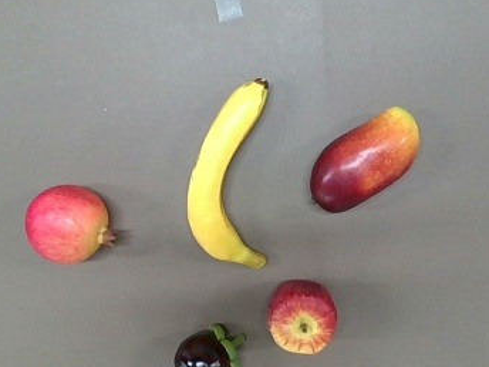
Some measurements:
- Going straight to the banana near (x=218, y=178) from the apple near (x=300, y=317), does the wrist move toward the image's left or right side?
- left
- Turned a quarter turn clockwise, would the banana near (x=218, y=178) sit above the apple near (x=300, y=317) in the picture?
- yes
